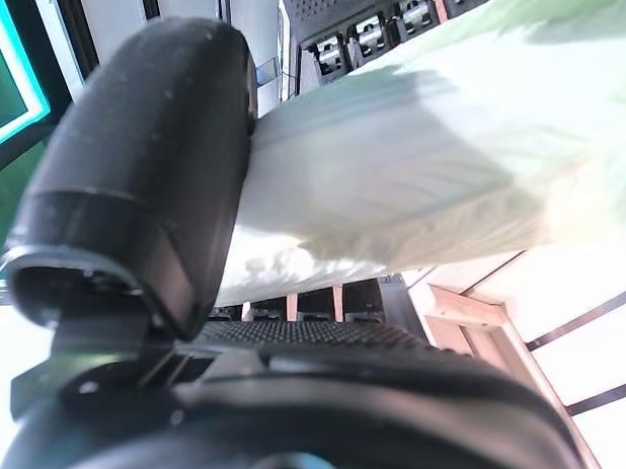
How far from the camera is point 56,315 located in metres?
0.049

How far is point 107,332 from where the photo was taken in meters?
0.049

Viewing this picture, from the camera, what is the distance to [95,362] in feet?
0.156

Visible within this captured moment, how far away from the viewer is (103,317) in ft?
0.162

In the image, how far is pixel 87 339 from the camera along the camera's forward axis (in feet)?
0.159
